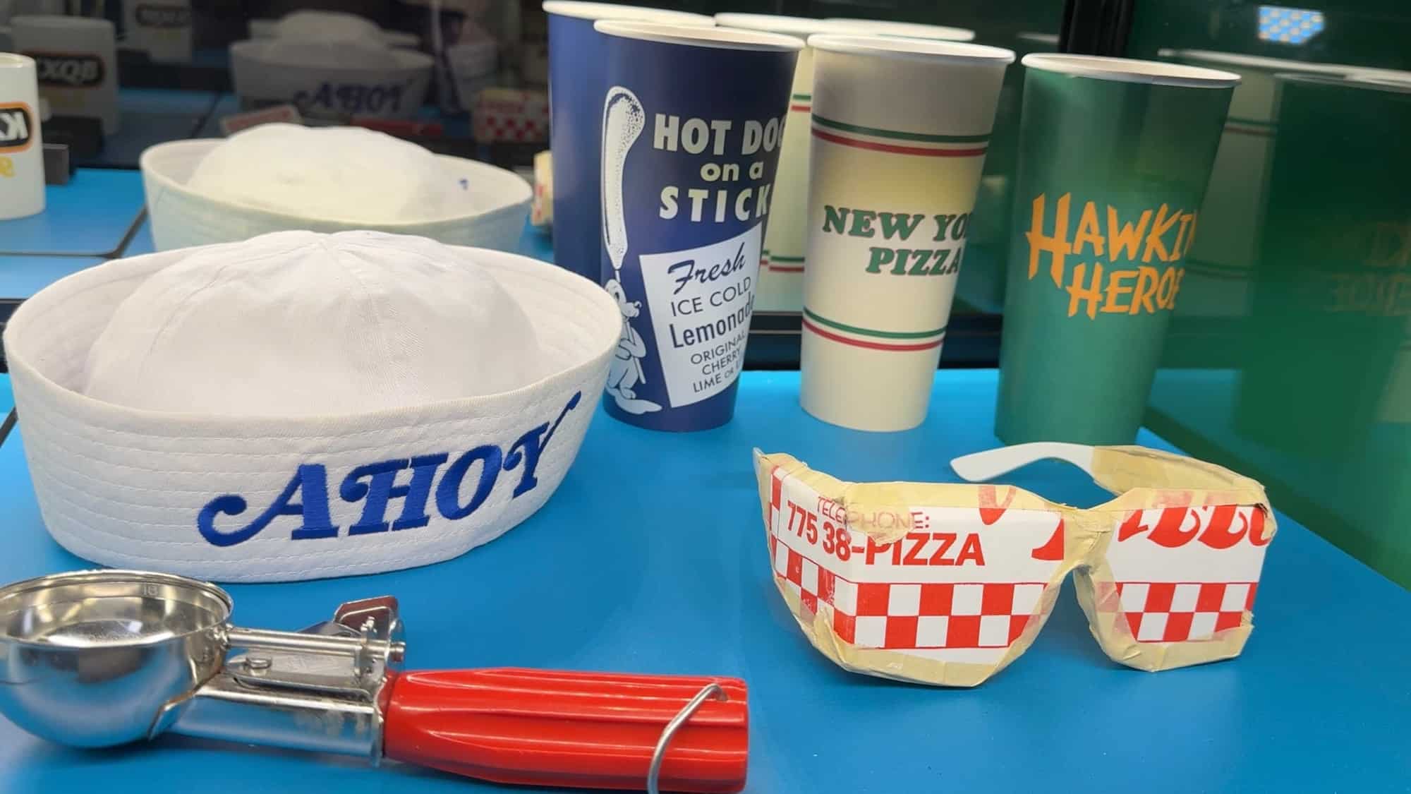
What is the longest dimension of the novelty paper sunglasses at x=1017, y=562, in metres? ~0.167 m
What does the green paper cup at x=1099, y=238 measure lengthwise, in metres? ~0.160 m
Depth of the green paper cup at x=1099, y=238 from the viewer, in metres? ~0.685 m
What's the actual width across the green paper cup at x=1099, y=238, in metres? ~0.072 m
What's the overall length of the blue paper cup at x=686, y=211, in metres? ~0.168 m
